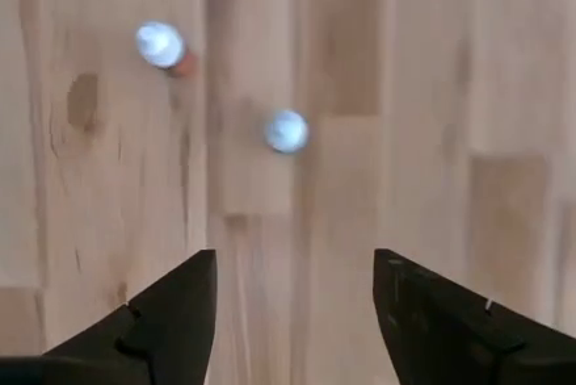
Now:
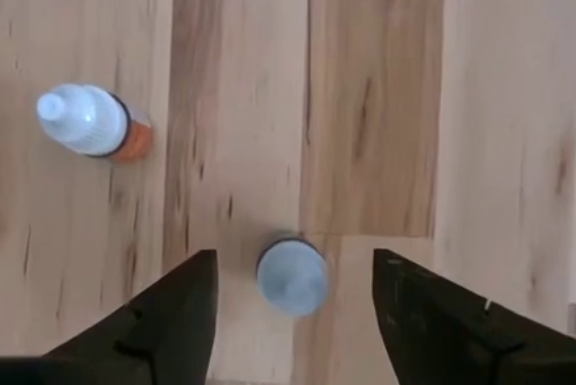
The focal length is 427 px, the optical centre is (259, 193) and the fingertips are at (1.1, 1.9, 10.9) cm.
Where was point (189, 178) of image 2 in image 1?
[221, 84]
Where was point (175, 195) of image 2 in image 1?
[212, 96]
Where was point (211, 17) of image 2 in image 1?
out of view
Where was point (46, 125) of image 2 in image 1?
[140, 44]
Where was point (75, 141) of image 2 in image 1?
[153, 55]
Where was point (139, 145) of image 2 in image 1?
[188, 64]
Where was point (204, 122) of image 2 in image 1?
[229, 48]
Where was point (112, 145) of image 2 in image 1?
[173, 61]
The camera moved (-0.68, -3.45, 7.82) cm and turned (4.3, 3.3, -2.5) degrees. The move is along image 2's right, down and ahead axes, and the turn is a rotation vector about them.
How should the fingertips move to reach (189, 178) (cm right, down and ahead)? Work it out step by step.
Match in image 1: (221, 84)
Lens distortion: small
Without the rotation = (221, 84) rotated by (-4.3, -3.3, 2.5) degrees = (201, 115)
Parallax in y = 115 - 178 = -63 px
Pixels from centre = 115 - 193 = -78 px
Depth = (focal length × move down - pixels from centre × move ahead) / parallax = (427 × (-3.45) - (-78) × 7.82) / (-63) = (-1473.15 - (-609.96)) / (-63) = -863.19 / (-63) = 13.7 cm
Right of the camera = (x - centre x) × depth / focal length = (189 - 259) × 13.7 / 427 = -2.2 cm
Down from the camera = (y - centre y) × depth / focal length = (178 - 193) × 13.7 / 427 = -0.5 cm
From the fingertips = (right, down, depth) - fingertips = (-2.2, -0.5, 13.7) - (1.1, 1.9, 10.9) = (-3.3, -2.4, 2.8) cm
If I closed now, would that point be between the fingertips? no
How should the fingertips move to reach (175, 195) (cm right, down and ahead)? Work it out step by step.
Match in image 1: (212, 96)
Lens distortion: small
Without the rotation = (212, 96) rotated by (-4.3, -3.3, 2.5) degrees = (191, 126)
Parallax in y = 126 - 195 = -69 px
Pixels from centre = 126 - 193 = -67 px
Depth = (focal length × move down - pixels from centre × move ahead) / parallax = (427 × (-3.45) - (-67) × 7.82) / (-69) = (-1473.15 - (-523.94)) / (-69) = -949.21 / (-69) = 13.8 cm
Right of the camera = (x - centre x) × depth / focal length = (175 - 259) × 13.8 / 427 = -2.7 cm
Down from the camera = (y - centre y) × depth / focal length = (195 - 193) × 13.8 / 427 = 0.1 cm
From the fingertips = (right, down, depth) - fingertips = (-2.7, 0.1, 13.8) - (1.1, 1.9, 10.9) = (-3.8, -1.8, 2.9) cm
If I closed now, would that point be between the fingertips? no
